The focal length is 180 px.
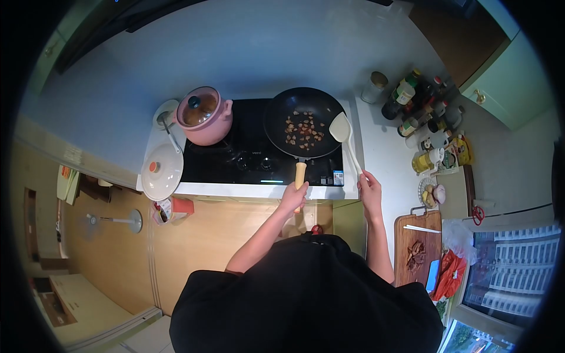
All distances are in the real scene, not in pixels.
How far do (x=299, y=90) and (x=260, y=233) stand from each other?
584mm

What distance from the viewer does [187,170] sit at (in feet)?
2.529

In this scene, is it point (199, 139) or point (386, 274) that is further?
point (199, 139)

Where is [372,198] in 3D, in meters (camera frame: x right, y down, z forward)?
(0.236, 0.038, 0.456)

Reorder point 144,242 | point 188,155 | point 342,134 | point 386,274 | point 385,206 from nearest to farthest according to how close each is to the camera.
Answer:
point 386,274
point 342,134
point 385,206
point 188,155
point 144,242

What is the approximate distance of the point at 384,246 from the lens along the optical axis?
16.52 inches

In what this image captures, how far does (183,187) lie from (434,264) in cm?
123.1

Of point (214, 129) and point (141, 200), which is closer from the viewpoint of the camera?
point (214, 129)

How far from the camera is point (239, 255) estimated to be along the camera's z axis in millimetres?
450

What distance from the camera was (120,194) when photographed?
1.453m

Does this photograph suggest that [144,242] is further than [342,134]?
Yes

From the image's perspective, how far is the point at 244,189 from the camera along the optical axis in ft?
2.524

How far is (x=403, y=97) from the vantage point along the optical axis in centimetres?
56.4

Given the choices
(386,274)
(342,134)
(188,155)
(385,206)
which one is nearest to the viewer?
(386,274)

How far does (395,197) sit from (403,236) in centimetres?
17.5

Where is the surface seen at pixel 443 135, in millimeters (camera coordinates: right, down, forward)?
(676, -207, 544)

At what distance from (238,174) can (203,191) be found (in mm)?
181

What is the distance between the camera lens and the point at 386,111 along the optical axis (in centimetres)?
71.4

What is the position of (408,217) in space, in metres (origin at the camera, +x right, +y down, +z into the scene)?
(0.507, 0.141, 0.627)

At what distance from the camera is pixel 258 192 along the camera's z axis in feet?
2.512

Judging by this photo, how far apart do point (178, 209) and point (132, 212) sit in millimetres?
760

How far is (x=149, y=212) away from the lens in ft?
4.670

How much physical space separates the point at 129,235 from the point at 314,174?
2067 millimetres
